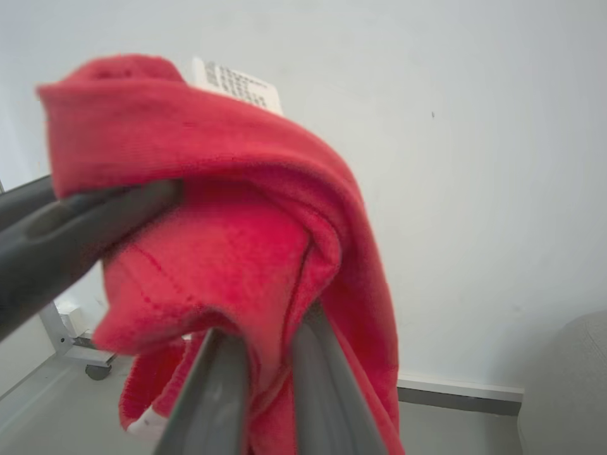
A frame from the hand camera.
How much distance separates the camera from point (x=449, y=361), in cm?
about 59.3 centimeters
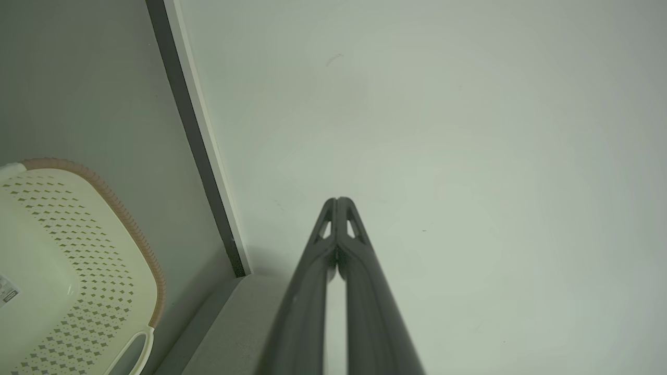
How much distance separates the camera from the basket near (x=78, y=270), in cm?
about 37.0 centimeters
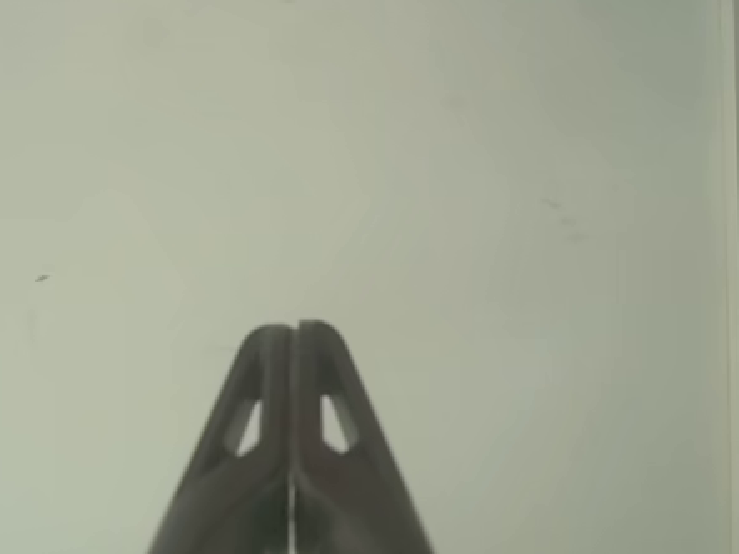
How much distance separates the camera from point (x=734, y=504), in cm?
about 67.6 centimeters
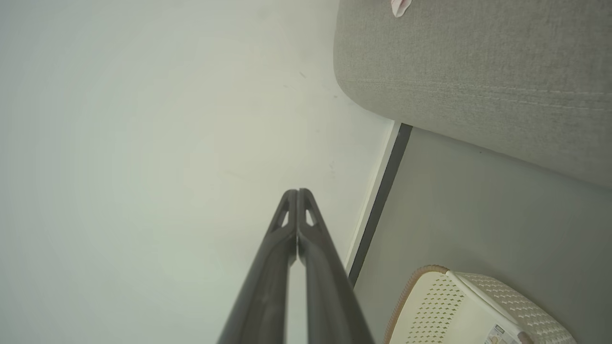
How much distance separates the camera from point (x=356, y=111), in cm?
about 60.7 centimeters
